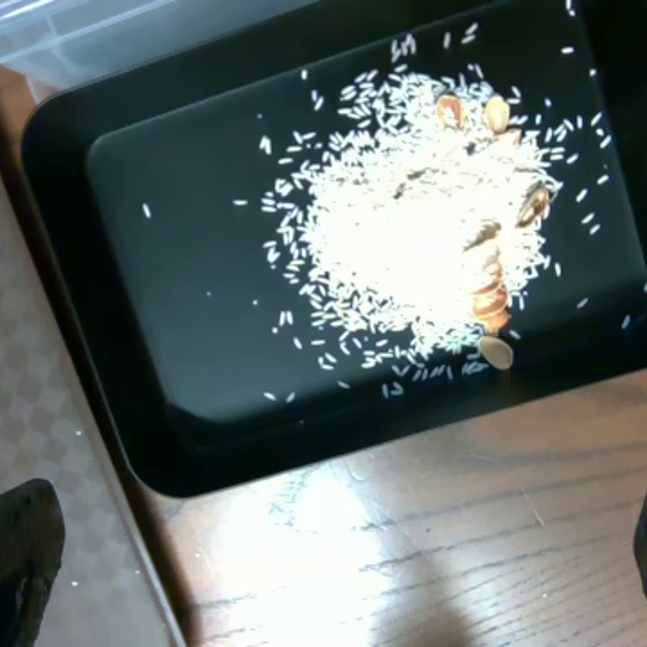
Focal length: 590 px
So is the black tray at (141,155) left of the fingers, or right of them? Left, I think.
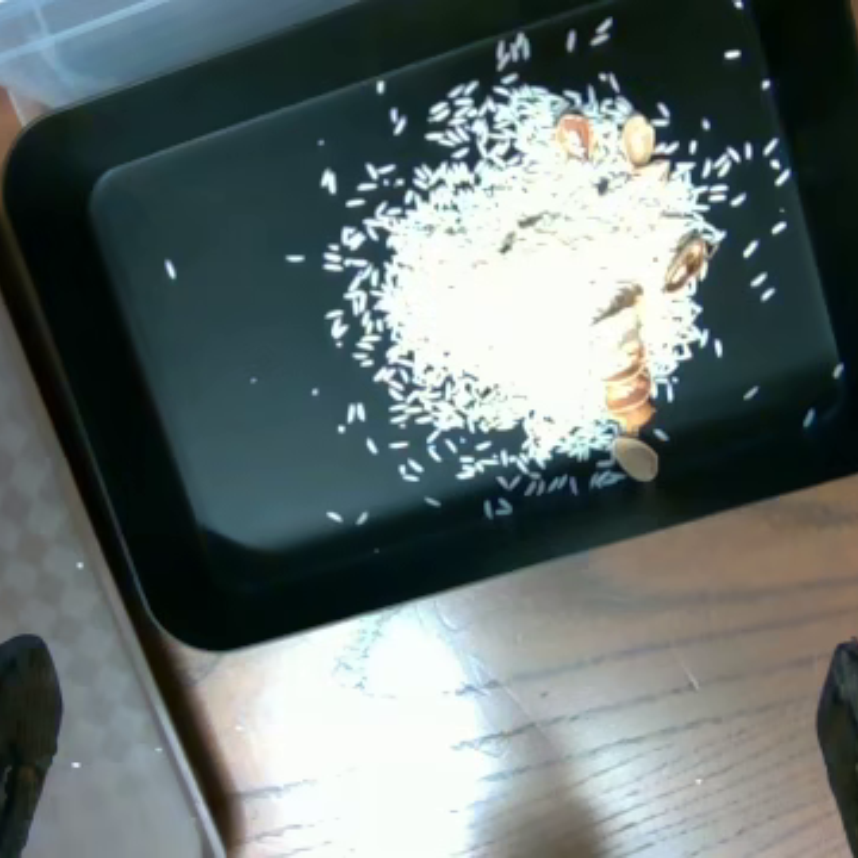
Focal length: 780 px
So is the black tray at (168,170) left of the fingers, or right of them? Left, I think.
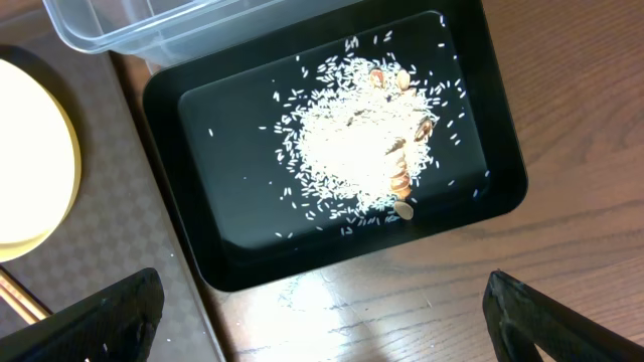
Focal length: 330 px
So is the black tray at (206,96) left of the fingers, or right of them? Left, I think.
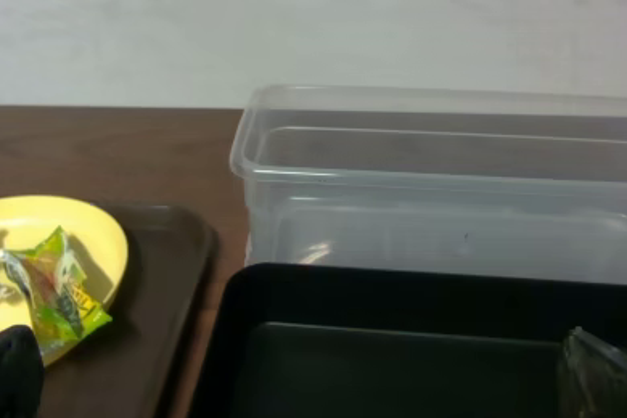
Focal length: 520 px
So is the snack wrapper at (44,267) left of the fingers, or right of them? Left, I think.
